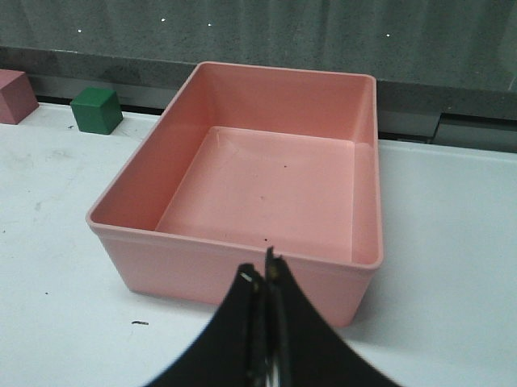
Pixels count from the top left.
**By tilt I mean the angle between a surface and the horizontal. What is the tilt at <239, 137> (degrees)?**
0

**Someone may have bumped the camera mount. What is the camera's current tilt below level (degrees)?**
44

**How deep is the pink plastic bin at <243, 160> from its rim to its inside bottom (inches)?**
3.9

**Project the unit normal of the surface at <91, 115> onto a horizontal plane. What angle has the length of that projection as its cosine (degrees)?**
6

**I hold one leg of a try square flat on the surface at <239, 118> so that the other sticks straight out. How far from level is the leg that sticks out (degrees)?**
2

